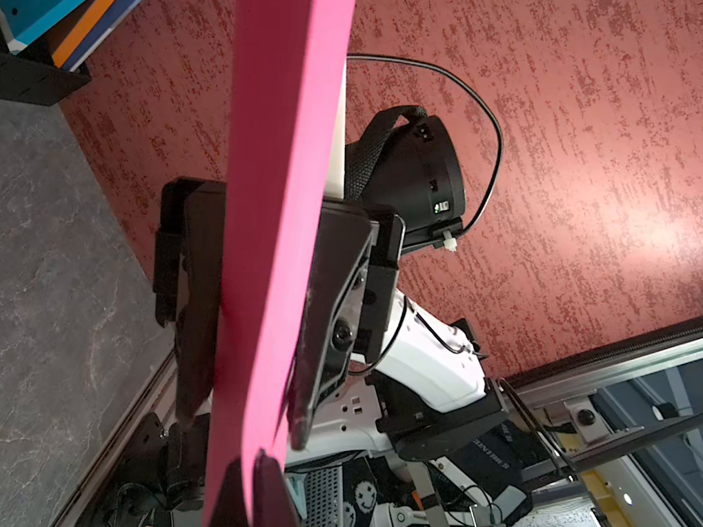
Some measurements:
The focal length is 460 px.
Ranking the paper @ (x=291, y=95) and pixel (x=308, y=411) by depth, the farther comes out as pixel (x=308, y=411).
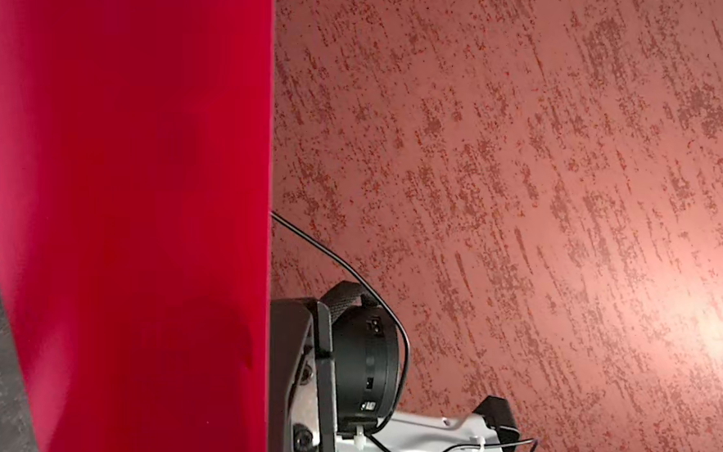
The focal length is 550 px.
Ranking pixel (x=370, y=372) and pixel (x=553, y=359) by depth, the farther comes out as pixel (x=553, y=359).
